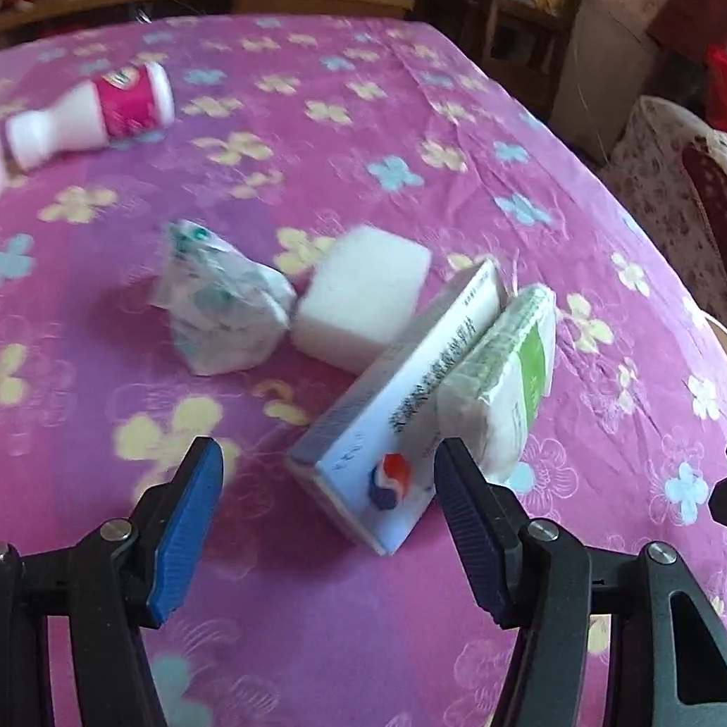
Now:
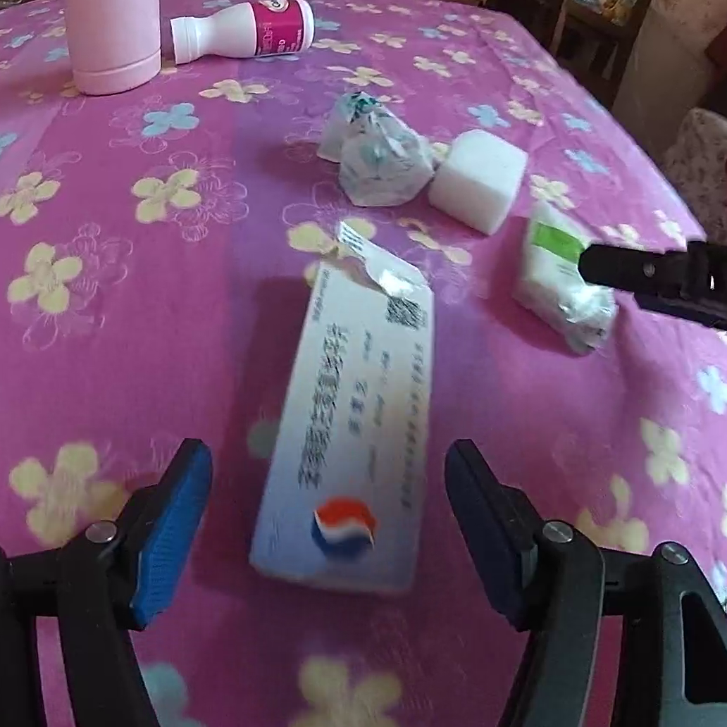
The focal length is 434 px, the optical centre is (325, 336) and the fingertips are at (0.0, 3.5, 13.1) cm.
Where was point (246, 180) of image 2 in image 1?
[74, 354]
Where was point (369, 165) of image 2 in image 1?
[212, 314]
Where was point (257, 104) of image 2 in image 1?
[99, 223]
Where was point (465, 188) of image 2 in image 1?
[335, 338]
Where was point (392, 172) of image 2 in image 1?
[244, 317]
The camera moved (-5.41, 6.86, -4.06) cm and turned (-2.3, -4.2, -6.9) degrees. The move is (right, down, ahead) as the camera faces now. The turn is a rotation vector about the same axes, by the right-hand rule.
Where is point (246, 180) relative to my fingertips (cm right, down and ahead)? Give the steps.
Same point in image 1: (74, 354)
Lens distortion: too large to triangulate
Depth ≈ 20.8 cm
Right of the camera ≈ -4.0 cm
Down from the camera ≈ -7.9 cm
Offset = (right, down, depth) - fingertips = (-4.0, -7.9, 20.8) - (0.0, 3.5, 13.1) = (-4.0, -11.4, 7.7) cm
If I closed now, would that point be between the fingertips? no
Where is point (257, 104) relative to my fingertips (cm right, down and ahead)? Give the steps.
Same point in image 1: (99, 223)
Lens distortion: too large to triangulate
Depth ≈ 25.2 cm
Right of the camera ≈ -4.4 cm
Down from the camera ≈ -15.1 cm
Offset = (right, down, depth) - fingertips = (-4.4, -15.1, 25.2) - (0.0, 3.5, 13.1) = (-4.4, -18.6, 12.1) cm
If I closed now, would that point be between the fingertips? no
